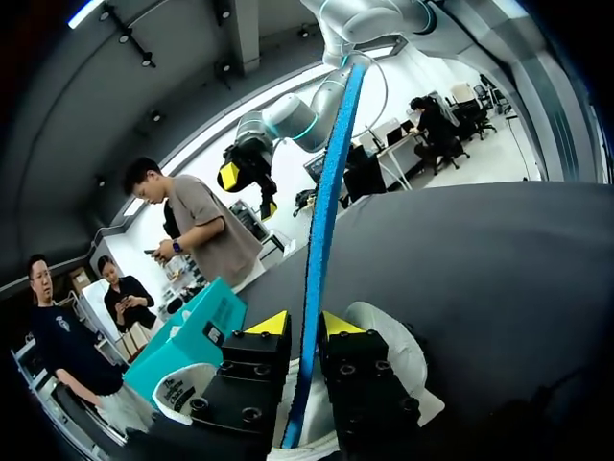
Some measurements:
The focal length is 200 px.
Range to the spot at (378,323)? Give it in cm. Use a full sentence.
The z-distance from the camera to the spot at (378,323) is 10.3 centimeters.
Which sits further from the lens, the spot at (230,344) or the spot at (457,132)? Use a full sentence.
Between the spot at (457,132) and the spot at (230,344), the greater distance from the camera belongs to the spot at (457,132).
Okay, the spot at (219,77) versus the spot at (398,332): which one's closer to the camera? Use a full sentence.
For the spot at (219,77) versus the spot at (398,332), closer to the camera is the spot at (398,332).
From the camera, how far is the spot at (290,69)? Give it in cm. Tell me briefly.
The spot at (290,69) is at a depth of 249.8 centimeters.
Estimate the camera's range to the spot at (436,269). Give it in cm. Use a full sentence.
Along the camera's viewing axis, the spot at (436,269) is 24.4 centimeters out.
